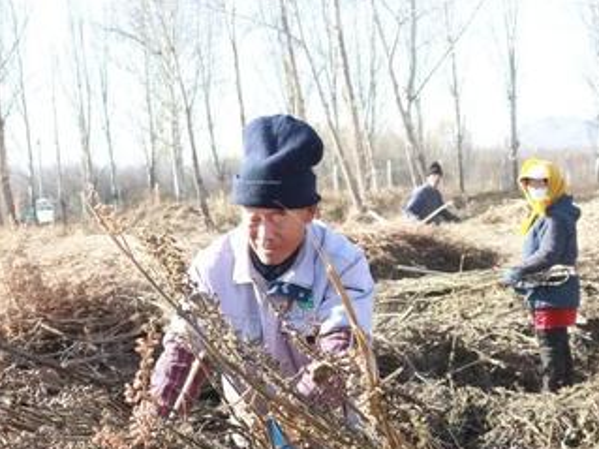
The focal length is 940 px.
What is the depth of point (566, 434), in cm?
404.5
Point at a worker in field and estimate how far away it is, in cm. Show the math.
Pixel: (273, 280)
Opposite edges: (250, 416), (303, 123)
Size in pixels = sqrt((303 - 250)^2 + (416 - 123)^2) = 298 px
Physical size ≈ 85.2 cm
Depth = focal length * physical size / size in pixels = 940 * 85.2 / 298 = 268.8 cm
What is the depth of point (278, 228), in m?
2.705
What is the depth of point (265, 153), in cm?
266.1
